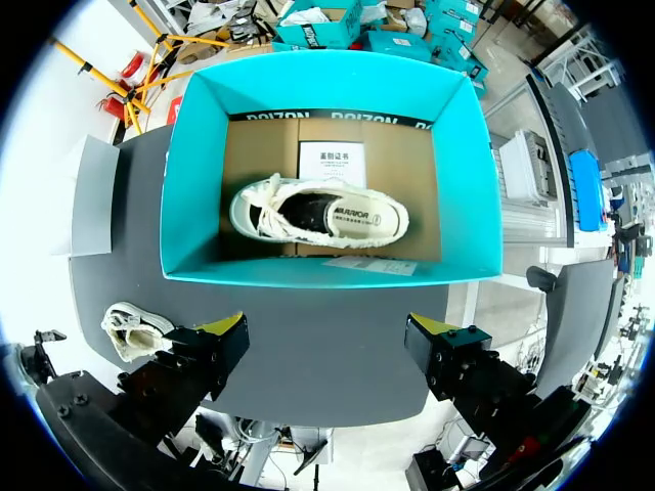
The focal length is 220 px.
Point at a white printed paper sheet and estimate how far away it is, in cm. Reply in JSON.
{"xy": [332, 162], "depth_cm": 34.7}
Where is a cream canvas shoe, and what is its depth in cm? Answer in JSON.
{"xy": [268, 209], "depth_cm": 26.1}
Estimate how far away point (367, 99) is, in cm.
28.6
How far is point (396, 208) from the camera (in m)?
0.296
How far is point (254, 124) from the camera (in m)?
0.341
